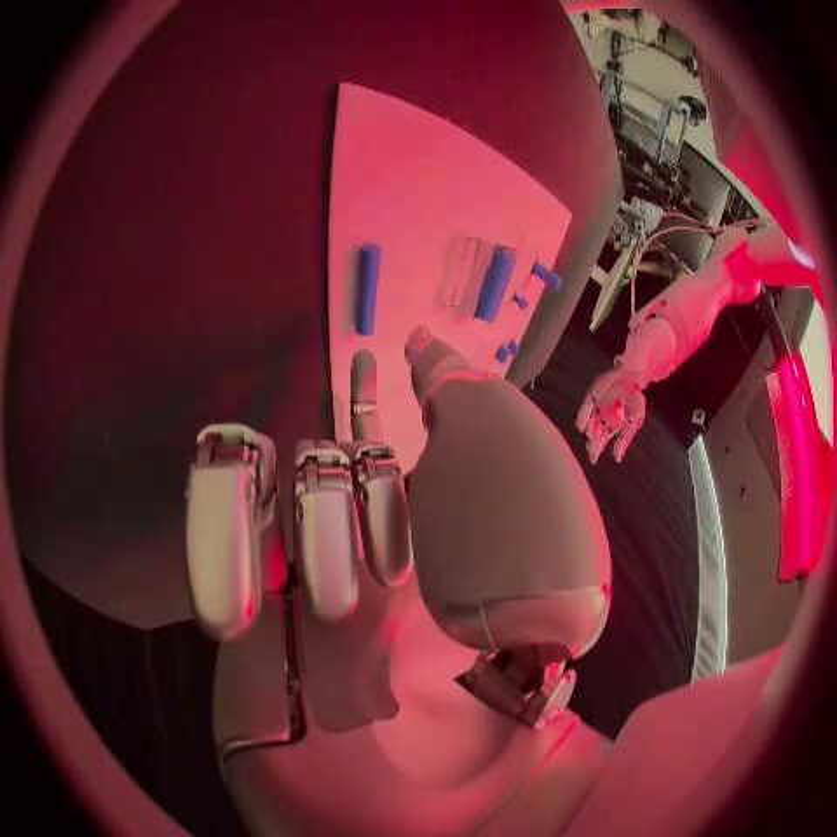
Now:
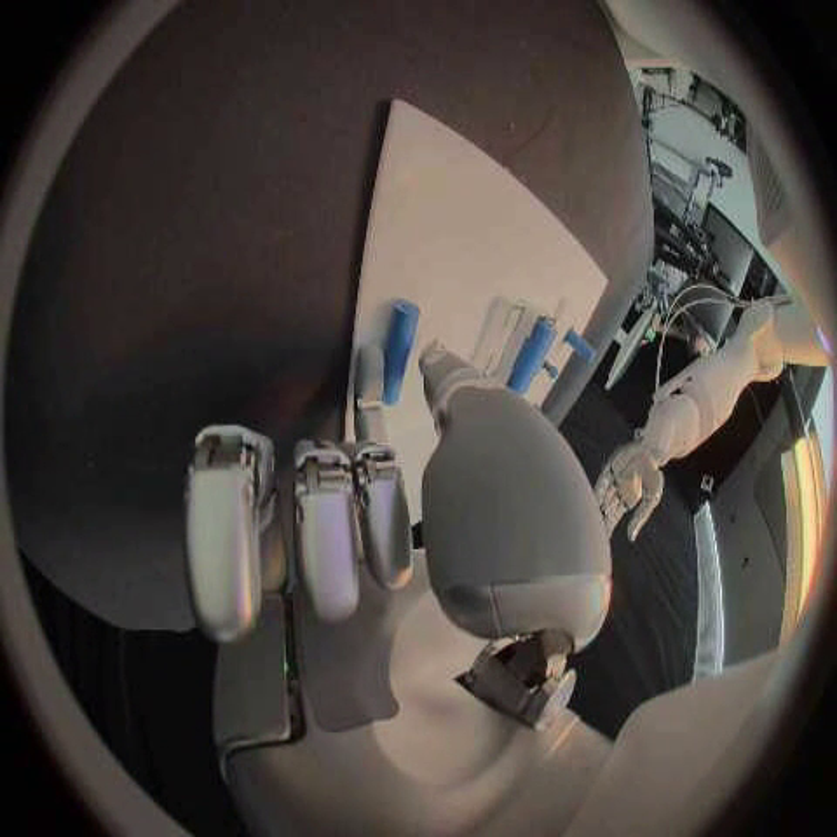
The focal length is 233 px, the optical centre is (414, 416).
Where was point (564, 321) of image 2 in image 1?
[527, 252]
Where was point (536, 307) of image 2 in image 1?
[494, 239]
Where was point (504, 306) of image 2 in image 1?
[462, 240]
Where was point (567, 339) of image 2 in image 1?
[534, 271]
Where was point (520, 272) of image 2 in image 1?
[477, 212]
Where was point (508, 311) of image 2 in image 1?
[465, 243]
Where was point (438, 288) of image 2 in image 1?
[402, 233]
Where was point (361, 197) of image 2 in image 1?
[331, 168]
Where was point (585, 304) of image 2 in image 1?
[550, 238]
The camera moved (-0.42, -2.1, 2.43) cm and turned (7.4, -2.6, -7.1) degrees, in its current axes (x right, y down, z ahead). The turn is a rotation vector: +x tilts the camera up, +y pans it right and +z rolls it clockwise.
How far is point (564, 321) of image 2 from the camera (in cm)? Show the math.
In image 1: (527, 252)
Lens distortion: too large to triangulate
Estimated depth: about 25.1 cm
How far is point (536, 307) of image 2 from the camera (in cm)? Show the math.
In image 1: (494, 239)
Lens distortion: too large to triangulate
Estimated depth: about 20.1 cm
